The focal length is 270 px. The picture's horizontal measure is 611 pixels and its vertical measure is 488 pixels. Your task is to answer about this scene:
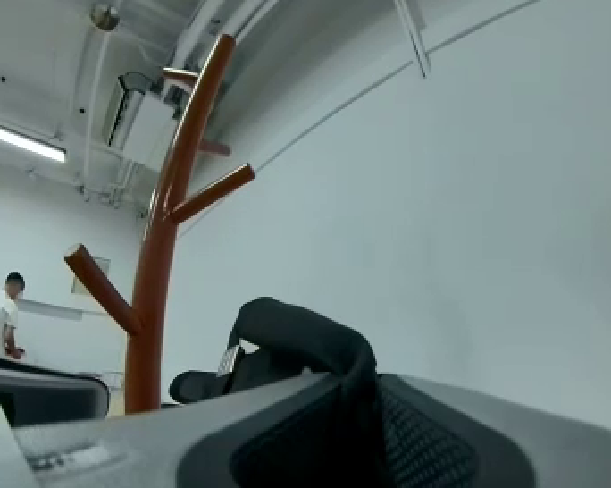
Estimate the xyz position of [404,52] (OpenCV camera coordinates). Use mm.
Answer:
(334, -705, 812)

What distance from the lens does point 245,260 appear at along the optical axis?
1.293m

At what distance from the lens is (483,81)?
55.4 cm

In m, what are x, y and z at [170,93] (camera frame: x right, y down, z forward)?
(-1.059, -1.108, 1.857)

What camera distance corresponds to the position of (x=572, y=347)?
30.5 centimetres

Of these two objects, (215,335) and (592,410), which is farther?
(215,335)

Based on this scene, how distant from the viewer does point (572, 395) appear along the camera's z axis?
28.2cm

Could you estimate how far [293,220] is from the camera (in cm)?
106.4

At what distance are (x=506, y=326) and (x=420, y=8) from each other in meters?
1.231

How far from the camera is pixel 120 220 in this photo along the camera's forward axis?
12.813 ft

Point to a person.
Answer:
(0, 311)

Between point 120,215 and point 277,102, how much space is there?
11.682 ft

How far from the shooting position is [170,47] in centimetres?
192.0

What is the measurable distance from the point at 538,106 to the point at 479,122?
0.492 feet

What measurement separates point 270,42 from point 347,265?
79.44 inches

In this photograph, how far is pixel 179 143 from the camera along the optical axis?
0.934 ft

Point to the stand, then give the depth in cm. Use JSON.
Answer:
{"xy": [156, 281], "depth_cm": 23.8}

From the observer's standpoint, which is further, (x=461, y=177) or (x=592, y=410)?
(x=461, y=177)

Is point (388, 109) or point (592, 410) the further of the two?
point (388, 109)
